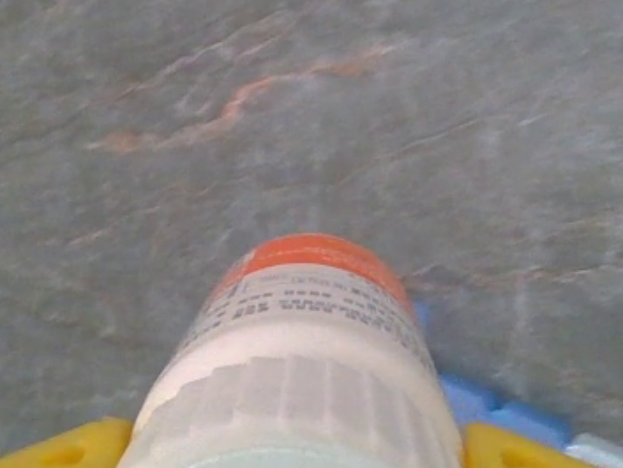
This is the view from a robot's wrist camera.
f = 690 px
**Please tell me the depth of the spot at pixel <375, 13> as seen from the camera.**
30.0 cm

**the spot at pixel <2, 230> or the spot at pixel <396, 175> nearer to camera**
the spot at pixel <396, 175>

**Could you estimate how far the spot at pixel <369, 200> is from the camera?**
30.4 cm

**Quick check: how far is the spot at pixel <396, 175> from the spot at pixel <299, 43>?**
7.9 cm

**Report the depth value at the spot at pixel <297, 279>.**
10.1 cm

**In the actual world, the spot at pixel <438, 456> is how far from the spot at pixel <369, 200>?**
23.7 cm

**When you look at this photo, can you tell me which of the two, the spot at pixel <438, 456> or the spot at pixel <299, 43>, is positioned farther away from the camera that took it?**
the spot at pixel <299, 43>

